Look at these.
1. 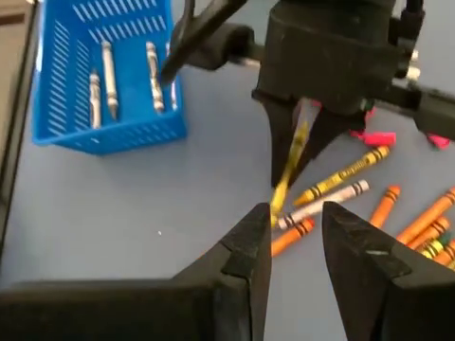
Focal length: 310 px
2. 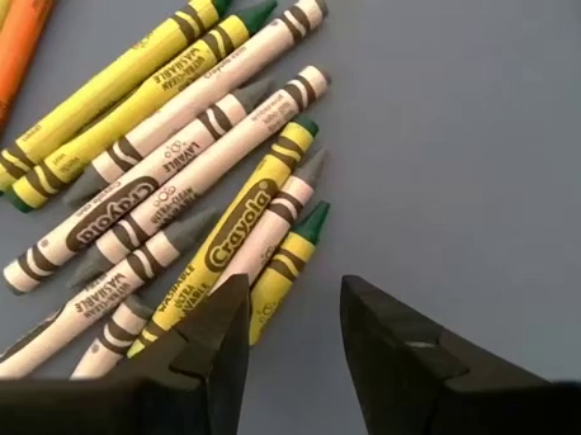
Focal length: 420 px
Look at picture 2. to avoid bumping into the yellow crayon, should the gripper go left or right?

right

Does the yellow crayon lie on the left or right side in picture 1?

right

